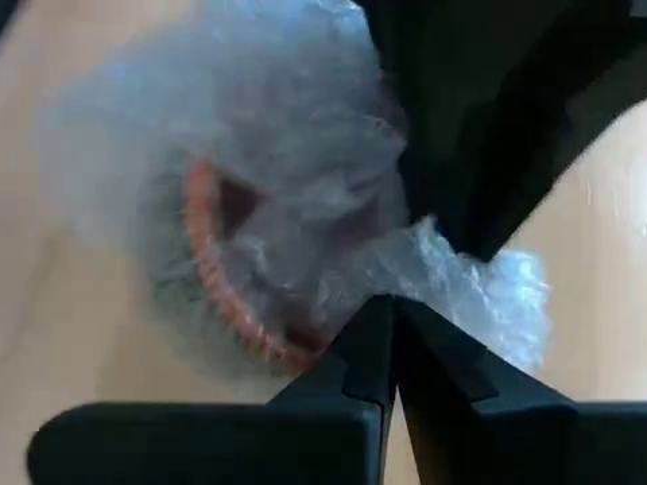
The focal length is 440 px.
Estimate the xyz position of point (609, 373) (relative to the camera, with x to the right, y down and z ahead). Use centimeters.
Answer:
(12.0, 5.5, 17.2)

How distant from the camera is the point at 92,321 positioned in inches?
6.66

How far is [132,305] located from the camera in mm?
171

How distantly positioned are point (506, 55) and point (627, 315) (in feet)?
0.52

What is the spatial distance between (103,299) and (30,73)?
0.331 ft

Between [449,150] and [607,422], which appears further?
[449,150]

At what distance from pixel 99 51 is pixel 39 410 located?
0.475ft

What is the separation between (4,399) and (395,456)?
0.14 m

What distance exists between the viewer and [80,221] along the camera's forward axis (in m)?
0.18

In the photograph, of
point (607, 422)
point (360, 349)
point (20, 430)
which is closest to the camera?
point (607, 422)

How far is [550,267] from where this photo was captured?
182 millimetres

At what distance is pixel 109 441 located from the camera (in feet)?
0.12

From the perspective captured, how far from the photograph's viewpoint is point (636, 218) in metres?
0.19

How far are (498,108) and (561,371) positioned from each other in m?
0.14

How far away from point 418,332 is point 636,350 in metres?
0.16

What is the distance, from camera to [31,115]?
186 millimetres

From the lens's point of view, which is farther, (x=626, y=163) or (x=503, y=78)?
(x=626, y=163)

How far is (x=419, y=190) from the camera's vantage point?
0.10m

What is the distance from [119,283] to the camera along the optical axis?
0.566 feet

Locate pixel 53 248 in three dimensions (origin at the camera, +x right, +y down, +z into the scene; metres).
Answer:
(-0.102, 0.002, 0.174)

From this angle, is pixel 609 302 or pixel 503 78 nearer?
pixel 503 78

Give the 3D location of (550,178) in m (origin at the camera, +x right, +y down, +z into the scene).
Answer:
(0.048, -0.014, 0.089)

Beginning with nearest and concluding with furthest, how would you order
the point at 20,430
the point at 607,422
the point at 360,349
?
the point at 607,422 → the point at 360,349 → the point at 20,430
